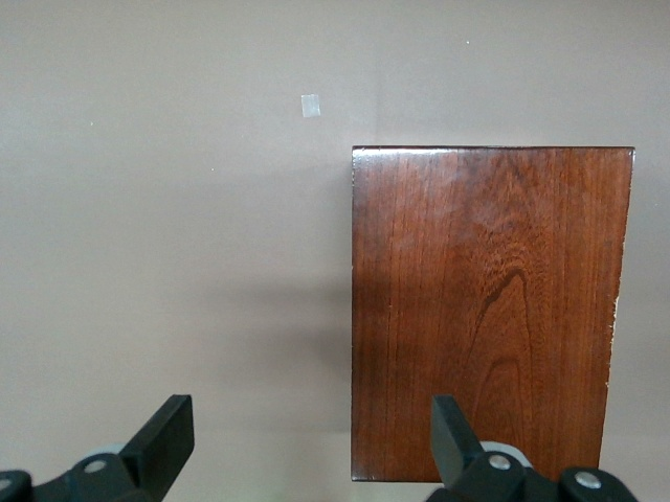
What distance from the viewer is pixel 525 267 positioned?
383 mm

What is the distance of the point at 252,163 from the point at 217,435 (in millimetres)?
432

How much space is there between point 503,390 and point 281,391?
1.153ft

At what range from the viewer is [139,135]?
1.893 ft

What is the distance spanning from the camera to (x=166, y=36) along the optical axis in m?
0.555

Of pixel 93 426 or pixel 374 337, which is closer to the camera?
pixel 374 337

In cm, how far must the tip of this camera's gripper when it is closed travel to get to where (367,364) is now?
24.5

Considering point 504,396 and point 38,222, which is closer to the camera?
point 504,396

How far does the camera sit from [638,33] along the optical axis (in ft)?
1.768

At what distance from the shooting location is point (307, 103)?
0.564m

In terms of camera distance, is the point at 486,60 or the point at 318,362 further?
the point at 318,362

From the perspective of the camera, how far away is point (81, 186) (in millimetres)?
591

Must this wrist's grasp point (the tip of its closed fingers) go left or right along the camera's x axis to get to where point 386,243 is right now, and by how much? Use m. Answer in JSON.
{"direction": "right", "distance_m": 0.056}

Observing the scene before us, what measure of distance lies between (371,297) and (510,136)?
342 mm

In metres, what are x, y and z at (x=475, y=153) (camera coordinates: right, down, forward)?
(0.125, -0.093, 0.367)

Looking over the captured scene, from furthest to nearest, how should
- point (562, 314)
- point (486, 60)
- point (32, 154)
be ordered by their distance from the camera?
point (32, 154) → point (486, 60) → point (562, 314)

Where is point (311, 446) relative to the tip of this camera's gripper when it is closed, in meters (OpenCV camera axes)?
(-0.033, 0.243, 0.482)

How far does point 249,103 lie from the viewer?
1.858 ft

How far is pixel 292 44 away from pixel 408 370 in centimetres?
45.1

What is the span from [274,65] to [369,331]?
39.1 cm

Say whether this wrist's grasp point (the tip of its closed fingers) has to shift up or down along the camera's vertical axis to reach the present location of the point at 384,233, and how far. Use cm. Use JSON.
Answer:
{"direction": "up", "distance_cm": 8.3}

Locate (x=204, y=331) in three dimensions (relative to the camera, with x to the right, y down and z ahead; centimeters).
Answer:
(-20.5, 11.6, 62.1)

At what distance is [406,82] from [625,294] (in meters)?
0.445

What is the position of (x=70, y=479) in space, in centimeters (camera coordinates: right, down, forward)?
(-6.8, 5.7, 10.2)

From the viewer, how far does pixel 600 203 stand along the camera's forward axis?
0.371 metres

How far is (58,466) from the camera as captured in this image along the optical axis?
0.664m

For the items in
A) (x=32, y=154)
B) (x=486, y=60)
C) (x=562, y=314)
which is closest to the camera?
(x=562, y=314)
